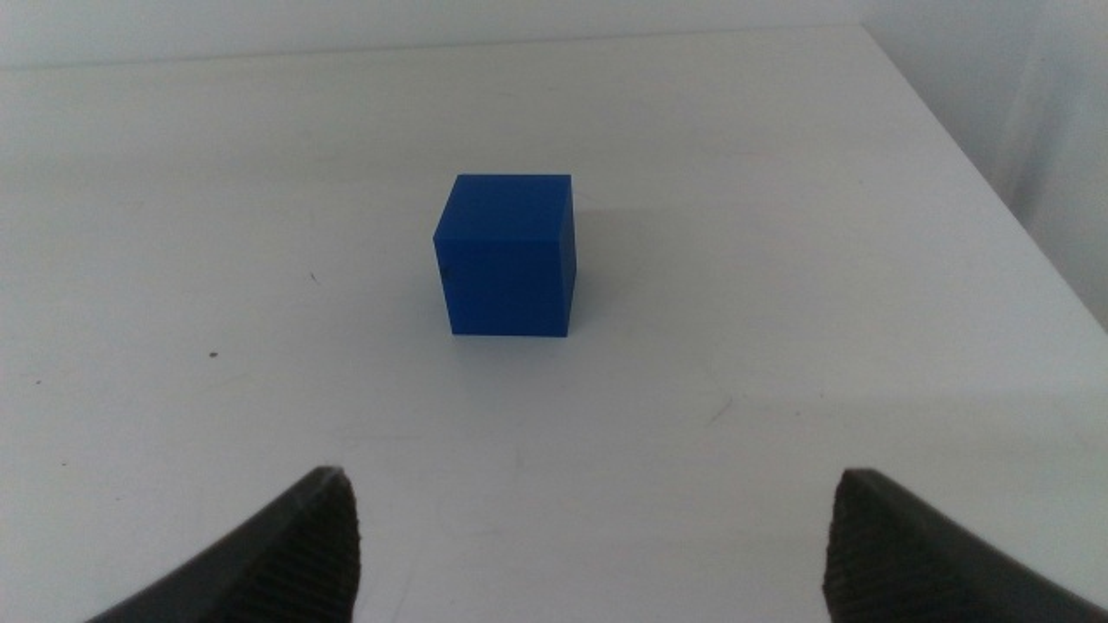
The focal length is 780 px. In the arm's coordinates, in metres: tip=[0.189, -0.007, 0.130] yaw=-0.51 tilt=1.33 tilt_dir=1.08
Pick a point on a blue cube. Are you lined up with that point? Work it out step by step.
Blue cube: pixel (504, 255)
Going straight down, the gripper lands: below the picture
Offset right in the picture ≈ -0.029 m
Offset up in the picture ≈ 0.190 m
Picture right, in the arm's axes = (cos(yaw), sin(yaw)) = (cos(-0.51), sin(-0.51)) = (0.873, -0.488)
Picture up, in the arm's axes = (-sin(yaw), cos(yaw)) = (0.488, 0.873)
Move = offset right × picture right + offset up × picture up = -0.029 × (0.873, -0.488) + 0.190 × (0.488, 0.873) = (0.067, 0.180) m
New position = tip + move = (0.189, -0.007) + (0.067, 0.180) = (0.256, 0.173) m
Distance to move = √(0.067² + 0.180²) = 0.192 m
Lined up (within 0.02 m)? 0.192 ≥ 0.02, so no
